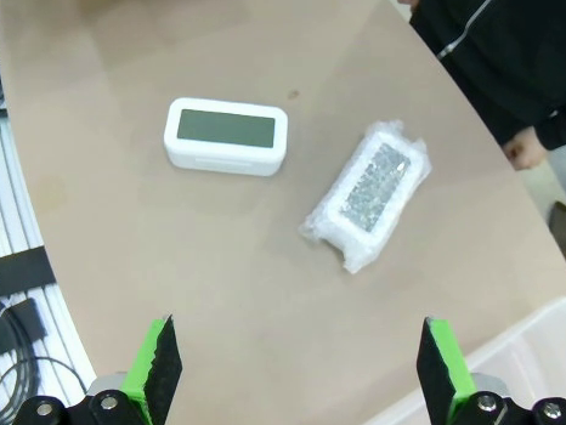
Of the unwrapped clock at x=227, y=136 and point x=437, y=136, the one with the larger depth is point x=437, y=136.
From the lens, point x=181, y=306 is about 45.8 centimetres away.
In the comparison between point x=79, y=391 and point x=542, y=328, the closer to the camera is point x=542, y=328.
